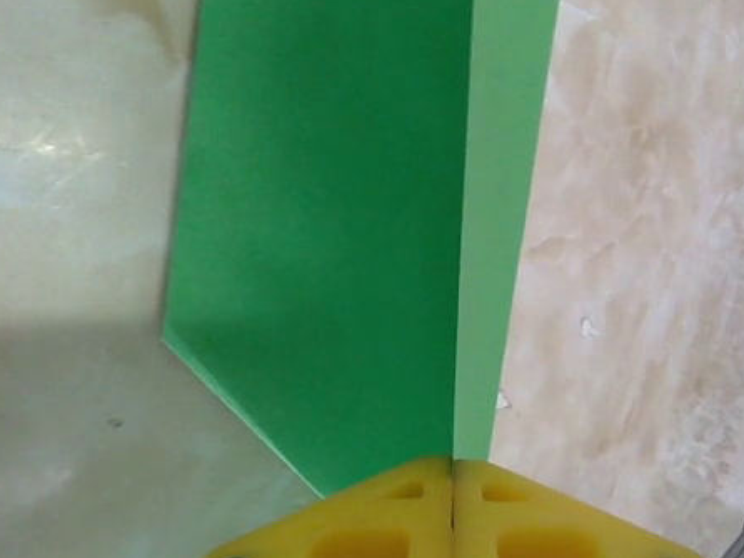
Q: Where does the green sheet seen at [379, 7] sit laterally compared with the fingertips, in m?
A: 0.011 m to the left
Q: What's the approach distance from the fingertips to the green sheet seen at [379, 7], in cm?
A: 3.2 cm
